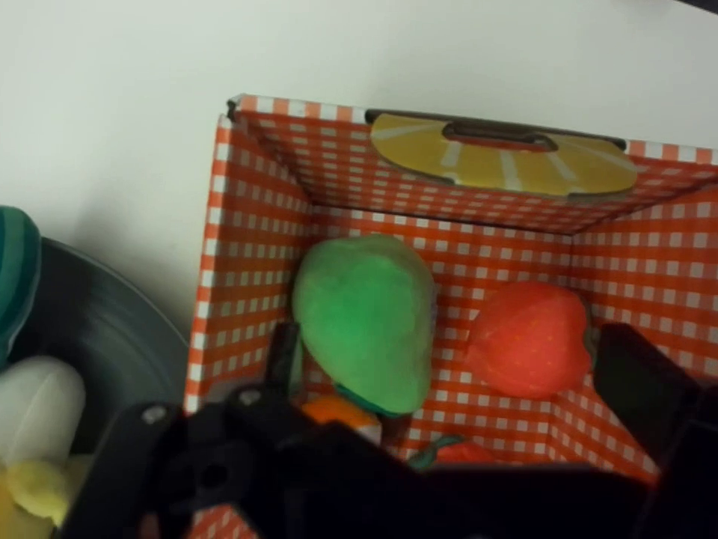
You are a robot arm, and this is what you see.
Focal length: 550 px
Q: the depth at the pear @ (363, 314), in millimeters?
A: 217 mm.
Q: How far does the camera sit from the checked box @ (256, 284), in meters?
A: 0.216 m.
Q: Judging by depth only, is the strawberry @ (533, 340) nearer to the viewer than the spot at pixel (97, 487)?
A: No.
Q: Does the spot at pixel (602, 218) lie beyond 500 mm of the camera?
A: No.
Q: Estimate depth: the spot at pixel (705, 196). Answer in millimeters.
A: 198 mm.
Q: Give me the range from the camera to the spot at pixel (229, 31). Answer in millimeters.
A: 276 mm.
